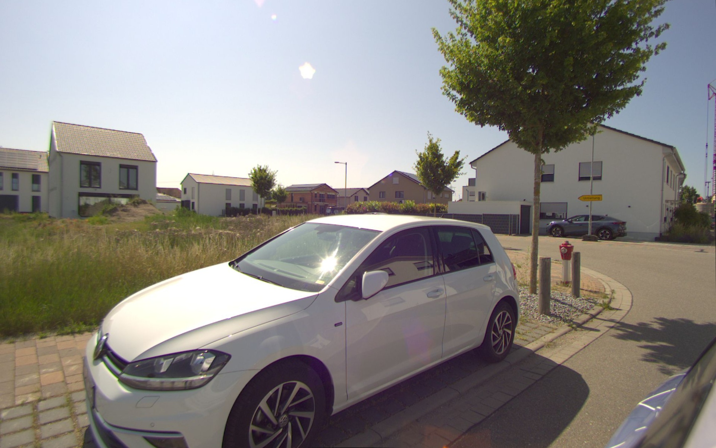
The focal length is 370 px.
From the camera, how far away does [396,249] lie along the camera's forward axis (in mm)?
4765

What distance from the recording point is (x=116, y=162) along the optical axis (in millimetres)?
35948

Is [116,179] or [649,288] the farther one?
[116,179]

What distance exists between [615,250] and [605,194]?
1168 cm

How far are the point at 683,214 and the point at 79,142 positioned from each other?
52612mm

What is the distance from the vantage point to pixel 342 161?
3794 centimetres

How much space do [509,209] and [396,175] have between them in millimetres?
45827

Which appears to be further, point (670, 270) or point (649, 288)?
point (670, 270)

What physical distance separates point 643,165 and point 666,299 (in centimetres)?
2284

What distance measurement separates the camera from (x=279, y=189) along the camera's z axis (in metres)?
66.1

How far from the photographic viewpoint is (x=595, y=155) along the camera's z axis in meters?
26.6

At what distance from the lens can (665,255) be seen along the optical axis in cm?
1495

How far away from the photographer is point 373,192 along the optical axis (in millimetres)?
76677

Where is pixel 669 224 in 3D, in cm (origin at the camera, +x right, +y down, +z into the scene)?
(2371, 32, 2772)

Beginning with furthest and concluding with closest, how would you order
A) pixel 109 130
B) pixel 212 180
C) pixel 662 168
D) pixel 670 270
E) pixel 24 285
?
1. pixel 212 180
2. pixel 109 130
3. pixel 662 168
4. pixel 670 270
5. pixel 24 285

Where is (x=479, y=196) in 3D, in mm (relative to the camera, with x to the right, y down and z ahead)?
(11155, -2014, 32853)

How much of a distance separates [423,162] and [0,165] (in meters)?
57.1

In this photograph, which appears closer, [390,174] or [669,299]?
[669,299]

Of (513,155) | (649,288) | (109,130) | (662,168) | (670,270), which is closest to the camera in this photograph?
(649,288)

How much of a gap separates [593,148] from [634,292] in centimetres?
2311

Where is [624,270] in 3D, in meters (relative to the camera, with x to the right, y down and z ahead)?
(8.07, 1.44, 11.02)

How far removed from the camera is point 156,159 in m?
38.1

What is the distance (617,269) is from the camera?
11.1 metres
